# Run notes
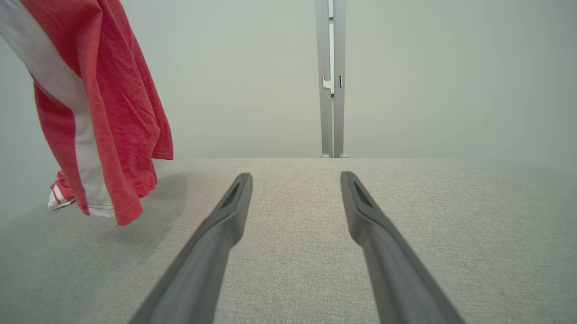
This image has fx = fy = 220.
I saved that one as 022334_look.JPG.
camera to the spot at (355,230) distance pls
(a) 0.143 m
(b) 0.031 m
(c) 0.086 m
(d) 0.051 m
c
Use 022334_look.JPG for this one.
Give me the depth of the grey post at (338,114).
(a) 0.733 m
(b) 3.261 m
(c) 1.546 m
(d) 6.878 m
a
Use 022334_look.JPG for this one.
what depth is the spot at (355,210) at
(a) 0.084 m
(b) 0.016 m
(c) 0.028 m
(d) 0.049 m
a
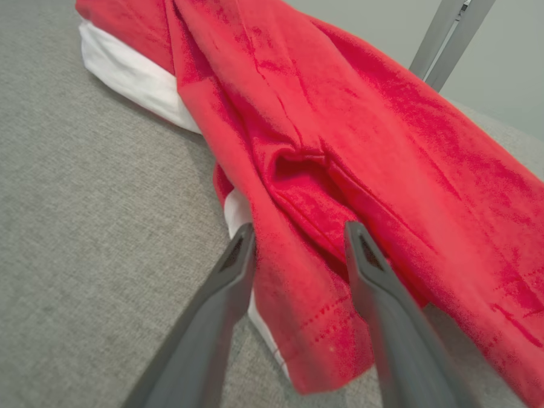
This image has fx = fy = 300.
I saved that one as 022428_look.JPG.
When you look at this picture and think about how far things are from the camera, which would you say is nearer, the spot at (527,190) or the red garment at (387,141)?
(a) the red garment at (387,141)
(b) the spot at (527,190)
a
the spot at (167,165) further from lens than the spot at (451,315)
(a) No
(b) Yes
b
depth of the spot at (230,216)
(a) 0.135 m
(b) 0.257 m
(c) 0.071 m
a
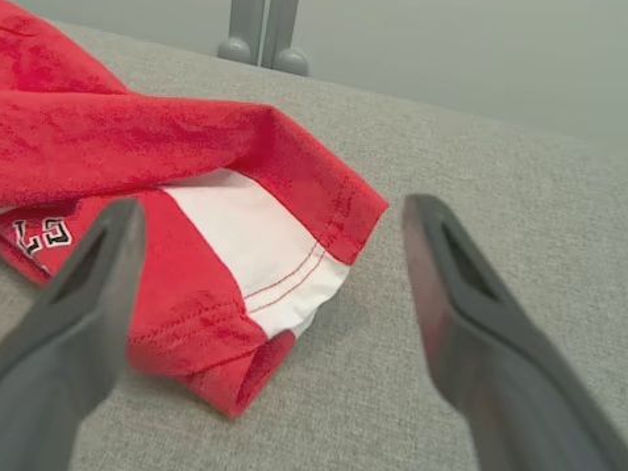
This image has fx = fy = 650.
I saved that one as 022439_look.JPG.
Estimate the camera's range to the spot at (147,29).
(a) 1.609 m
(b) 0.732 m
b
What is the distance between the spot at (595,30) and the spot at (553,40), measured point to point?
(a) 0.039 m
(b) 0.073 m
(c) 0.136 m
a
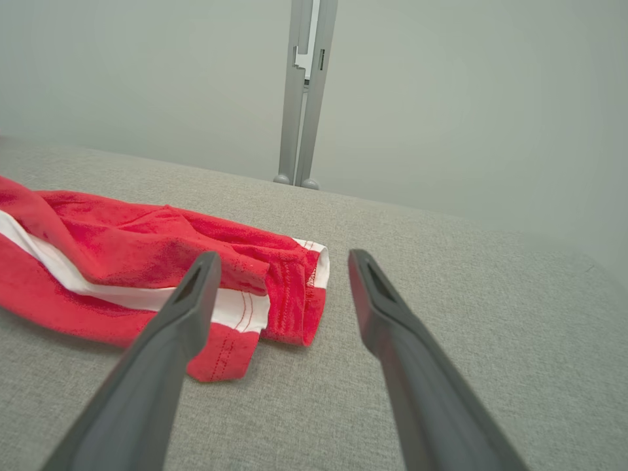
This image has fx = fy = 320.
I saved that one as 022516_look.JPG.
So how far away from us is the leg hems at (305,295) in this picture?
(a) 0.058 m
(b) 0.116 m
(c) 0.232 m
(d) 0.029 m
c
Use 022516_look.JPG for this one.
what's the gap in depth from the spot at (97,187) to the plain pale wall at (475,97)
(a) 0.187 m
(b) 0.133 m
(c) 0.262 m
c
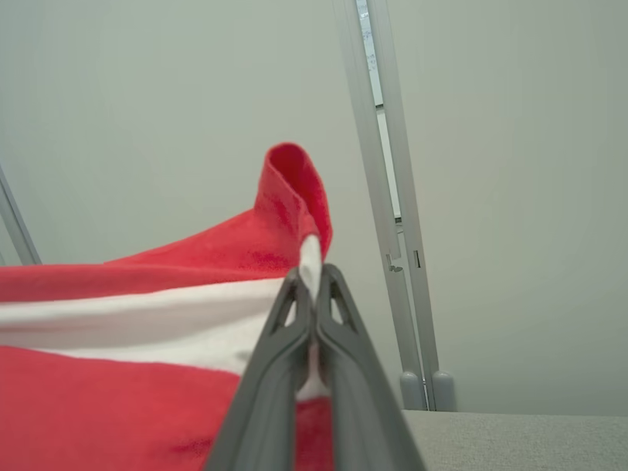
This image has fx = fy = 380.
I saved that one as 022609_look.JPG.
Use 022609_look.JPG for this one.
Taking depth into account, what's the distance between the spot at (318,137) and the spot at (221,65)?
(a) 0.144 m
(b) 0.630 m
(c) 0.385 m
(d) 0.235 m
d
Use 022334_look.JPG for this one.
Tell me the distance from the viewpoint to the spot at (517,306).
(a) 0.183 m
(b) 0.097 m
a
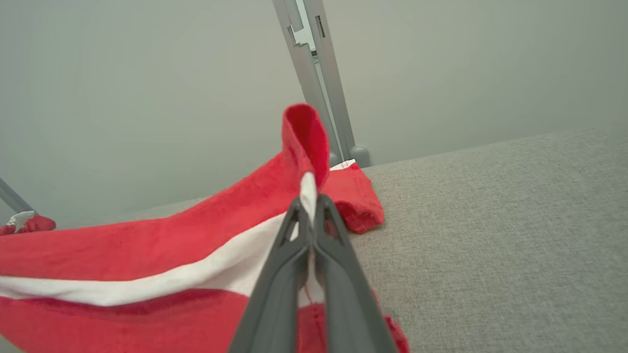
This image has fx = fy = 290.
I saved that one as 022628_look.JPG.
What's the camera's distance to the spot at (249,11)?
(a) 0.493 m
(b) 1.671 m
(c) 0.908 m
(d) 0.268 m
a
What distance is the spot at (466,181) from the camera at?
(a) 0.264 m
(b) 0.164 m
a
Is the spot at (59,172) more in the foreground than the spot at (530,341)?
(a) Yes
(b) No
b
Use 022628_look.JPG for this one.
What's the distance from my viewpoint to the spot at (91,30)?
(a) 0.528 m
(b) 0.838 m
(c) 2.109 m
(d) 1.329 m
a
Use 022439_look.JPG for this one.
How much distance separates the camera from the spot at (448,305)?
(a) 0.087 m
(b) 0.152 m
a
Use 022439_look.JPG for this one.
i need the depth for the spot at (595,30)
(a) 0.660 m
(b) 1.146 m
a
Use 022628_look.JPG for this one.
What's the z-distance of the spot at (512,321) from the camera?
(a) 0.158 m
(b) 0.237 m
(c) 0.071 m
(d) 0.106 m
a
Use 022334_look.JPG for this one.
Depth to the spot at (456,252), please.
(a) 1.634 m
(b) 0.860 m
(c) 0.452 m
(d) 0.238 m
d
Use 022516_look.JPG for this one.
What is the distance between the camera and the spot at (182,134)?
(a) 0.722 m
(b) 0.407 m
a
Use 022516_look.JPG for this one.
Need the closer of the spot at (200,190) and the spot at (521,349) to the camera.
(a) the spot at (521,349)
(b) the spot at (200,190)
a
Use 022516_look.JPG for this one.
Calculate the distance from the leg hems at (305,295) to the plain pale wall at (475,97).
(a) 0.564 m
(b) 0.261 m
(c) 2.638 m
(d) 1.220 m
a
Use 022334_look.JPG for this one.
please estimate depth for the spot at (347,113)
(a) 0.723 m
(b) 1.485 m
a
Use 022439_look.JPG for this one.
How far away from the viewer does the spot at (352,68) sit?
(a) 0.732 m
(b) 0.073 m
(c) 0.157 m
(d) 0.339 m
a
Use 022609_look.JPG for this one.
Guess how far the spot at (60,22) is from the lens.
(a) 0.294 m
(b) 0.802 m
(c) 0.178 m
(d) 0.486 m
b
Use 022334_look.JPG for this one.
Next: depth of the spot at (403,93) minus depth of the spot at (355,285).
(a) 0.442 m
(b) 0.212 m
a
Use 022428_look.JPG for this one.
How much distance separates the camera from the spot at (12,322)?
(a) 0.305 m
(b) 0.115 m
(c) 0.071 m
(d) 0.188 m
b
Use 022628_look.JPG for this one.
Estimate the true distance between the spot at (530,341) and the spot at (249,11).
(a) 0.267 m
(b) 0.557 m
b
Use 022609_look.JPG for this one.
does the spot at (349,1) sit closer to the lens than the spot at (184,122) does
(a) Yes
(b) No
a
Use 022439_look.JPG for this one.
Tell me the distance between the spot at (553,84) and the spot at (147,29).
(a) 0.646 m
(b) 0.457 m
b
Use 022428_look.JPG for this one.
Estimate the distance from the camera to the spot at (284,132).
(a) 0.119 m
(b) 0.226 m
a
